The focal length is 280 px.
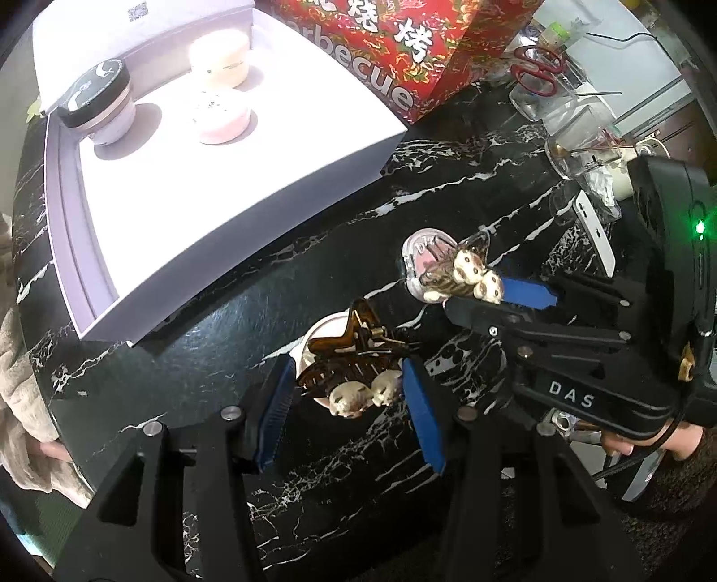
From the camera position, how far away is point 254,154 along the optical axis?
18.0cm

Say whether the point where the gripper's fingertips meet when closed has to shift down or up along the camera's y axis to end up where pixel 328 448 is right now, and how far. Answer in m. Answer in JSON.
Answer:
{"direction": "down", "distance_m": 0.073}

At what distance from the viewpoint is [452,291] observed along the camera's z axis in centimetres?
15.1

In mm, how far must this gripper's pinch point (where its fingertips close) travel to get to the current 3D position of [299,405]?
60

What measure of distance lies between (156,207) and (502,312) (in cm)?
22.8

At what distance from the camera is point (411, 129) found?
0.23 m

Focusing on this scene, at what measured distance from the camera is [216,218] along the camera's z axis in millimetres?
165

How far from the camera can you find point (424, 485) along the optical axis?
0.561 feet

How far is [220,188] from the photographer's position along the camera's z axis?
0.17m

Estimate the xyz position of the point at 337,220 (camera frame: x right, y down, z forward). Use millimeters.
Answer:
(-9, -47, 191)

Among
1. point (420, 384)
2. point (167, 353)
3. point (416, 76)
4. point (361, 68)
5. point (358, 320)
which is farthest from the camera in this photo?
point (361, 68)

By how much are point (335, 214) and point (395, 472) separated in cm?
19.5

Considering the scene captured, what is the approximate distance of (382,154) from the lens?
6.47 inches

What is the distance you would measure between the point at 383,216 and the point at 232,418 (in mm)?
171

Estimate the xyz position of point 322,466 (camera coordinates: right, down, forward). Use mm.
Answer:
(-19, 121, 157)

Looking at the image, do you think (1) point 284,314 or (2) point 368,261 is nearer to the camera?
(1) point 284,314

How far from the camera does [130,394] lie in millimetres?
131

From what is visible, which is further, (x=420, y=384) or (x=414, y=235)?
(x=414, y=235)

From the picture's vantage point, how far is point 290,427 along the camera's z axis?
15.8 centimetres

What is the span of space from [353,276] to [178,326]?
122mm

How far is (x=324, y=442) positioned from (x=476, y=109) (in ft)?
1.28

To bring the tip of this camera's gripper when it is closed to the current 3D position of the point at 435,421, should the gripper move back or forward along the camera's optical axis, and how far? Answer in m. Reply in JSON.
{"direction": "back", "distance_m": 0.057}

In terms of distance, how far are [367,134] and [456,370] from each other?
7.44 inches

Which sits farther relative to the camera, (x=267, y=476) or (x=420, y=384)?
(x=267, y=476)

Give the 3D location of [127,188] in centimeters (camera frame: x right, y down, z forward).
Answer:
(-16.9, -7.5, 14.9)

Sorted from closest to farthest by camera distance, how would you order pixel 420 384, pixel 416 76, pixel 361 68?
pixel 420 384 → pixel 416 76 → pixel 361 68

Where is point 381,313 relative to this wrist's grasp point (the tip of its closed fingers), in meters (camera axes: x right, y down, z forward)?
(0.021, -0.017, 0.056)
